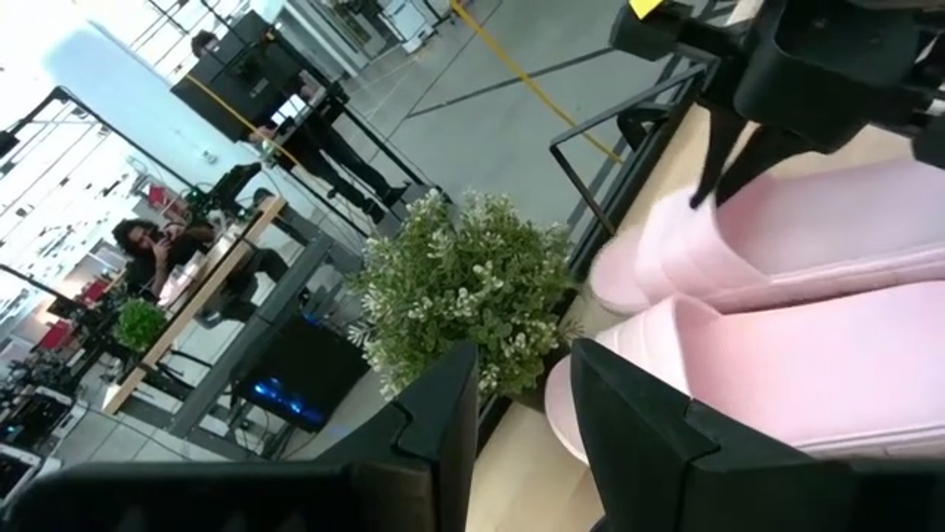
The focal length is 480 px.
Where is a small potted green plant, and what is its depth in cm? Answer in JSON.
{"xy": [459, 288], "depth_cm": 33.4}
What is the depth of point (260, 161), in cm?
265.4
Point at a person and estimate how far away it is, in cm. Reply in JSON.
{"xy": [148, 243], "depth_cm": 317.6}
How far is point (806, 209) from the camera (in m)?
0.297
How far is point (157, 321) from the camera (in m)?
2.209
